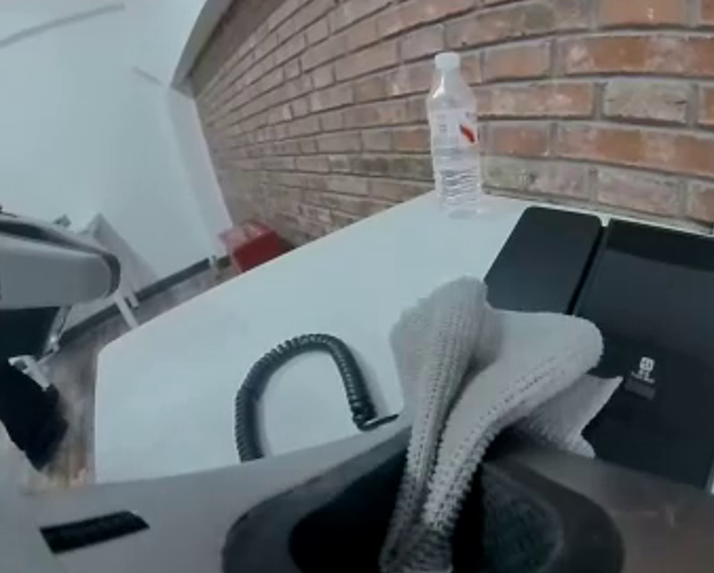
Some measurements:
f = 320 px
Tell me if the spot at (237, 197) is nearer to the camera than 4 m. Answer yes or no.
yes

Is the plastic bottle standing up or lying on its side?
The plastic bottle is standing upright.

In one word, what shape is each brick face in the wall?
Rectangular

What's the distance from my viewpoint to the point @ (641, 337)?
0.093 m

How far off is the cloth @ (472, 368) from whoever took this picture?
0.097 m

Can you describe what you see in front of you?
I see a gripper holding a light grey cloth over a white table with a clear bottle, a coiled black cord and flat black objects, beside a brick wall.

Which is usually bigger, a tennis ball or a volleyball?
A volleyball is usually bigger than a tennis ball.

Distance from camera to the spot at (691, 208): does it exceed 0.5 m? Answer yes or no.
no

